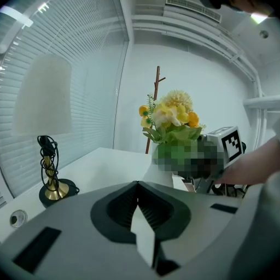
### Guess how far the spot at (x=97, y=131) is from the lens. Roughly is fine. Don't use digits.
Sixty-eight centimetres.

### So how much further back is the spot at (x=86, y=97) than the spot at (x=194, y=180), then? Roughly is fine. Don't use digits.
Twenty-eight centimetres.

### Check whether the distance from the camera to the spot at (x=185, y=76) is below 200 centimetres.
Yes.

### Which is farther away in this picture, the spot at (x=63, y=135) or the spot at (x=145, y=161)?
The spot at (x=145, y=161).

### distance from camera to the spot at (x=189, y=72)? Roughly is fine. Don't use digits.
Eighty-nine centimetres.

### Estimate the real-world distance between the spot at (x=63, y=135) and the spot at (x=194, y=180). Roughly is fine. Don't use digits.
Fifty-six centimetres.

